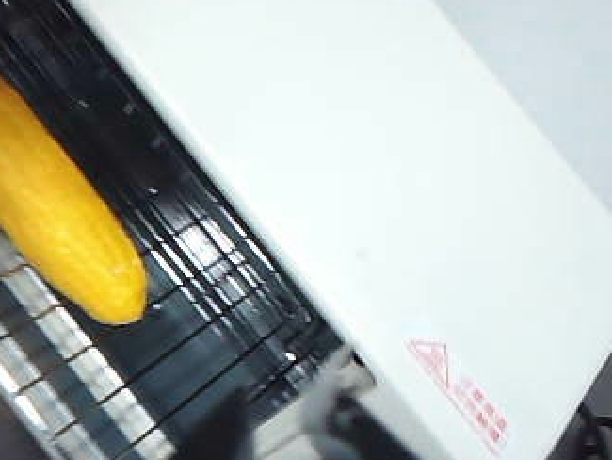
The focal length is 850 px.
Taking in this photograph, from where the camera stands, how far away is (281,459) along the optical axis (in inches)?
13.13

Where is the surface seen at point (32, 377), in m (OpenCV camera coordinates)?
(-0.131, 0.071, 0.406)

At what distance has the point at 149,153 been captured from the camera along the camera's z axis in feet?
1.634

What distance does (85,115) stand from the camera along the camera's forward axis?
1.630 ft

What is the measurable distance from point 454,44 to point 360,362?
20.4 centimetres

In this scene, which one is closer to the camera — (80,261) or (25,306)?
(80,261)

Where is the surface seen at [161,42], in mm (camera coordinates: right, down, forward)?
(-52, -68, 308)

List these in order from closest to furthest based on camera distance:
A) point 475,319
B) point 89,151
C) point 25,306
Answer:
point 475,319 → point 25,306 → point 89,151

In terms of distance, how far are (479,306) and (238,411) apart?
0.234 meters

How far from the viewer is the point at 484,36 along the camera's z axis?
721 millimetres

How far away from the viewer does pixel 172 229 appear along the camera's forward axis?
494 millimetres

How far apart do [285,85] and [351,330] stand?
104mm

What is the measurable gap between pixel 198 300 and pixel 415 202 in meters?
0.176

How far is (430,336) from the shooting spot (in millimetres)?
311

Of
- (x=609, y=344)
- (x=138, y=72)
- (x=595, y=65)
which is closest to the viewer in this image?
(x=138, y=72)

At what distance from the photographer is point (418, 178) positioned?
1.168 feet

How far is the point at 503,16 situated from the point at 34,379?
1.577ft

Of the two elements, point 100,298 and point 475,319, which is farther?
point 100,298

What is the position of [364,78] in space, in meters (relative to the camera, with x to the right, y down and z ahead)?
(0.025, -0.066, 0.369)

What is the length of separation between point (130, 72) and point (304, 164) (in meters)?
0.071

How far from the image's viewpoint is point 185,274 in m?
0.483

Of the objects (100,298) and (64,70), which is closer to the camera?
(100,298)

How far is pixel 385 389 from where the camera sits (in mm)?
293
